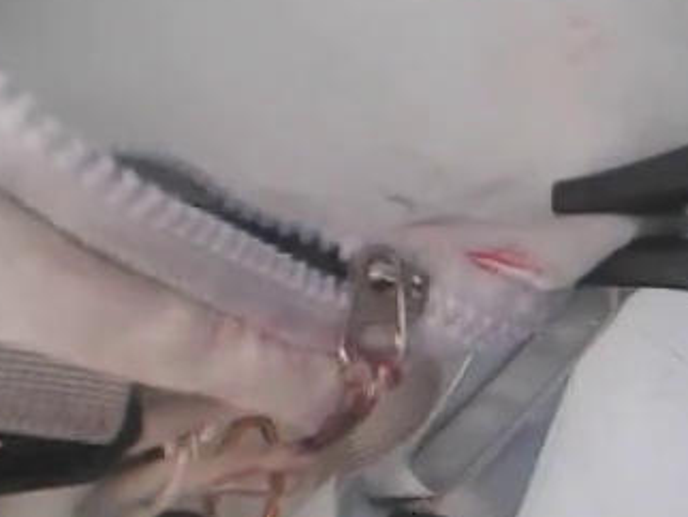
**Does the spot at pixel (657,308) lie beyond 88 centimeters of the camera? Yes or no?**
No.

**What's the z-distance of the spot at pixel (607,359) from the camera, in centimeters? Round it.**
About 43 centimeters.

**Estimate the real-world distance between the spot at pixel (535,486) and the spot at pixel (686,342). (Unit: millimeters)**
About 110 millimeters.

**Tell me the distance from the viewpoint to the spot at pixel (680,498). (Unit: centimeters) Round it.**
About 43 centimeters.

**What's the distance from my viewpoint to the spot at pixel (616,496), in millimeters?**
About 414 millimeters.

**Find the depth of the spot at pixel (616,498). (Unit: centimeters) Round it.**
About 41 centimeters.

